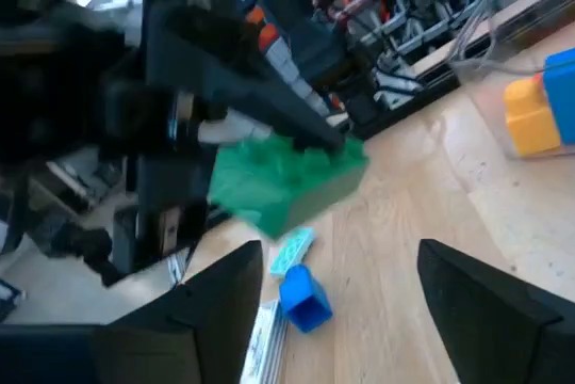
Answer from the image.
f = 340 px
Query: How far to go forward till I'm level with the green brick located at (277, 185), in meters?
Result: 0.009 m
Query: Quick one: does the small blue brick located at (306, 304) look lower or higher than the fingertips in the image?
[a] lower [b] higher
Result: a
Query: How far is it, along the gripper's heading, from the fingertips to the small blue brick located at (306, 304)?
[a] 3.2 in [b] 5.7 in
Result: b
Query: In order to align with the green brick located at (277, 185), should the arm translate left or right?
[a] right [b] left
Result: b
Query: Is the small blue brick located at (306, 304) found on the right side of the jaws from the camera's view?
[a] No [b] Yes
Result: a
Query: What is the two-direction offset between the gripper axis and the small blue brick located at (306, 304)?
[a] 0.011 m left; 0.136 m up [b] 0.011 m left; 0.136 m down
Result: b
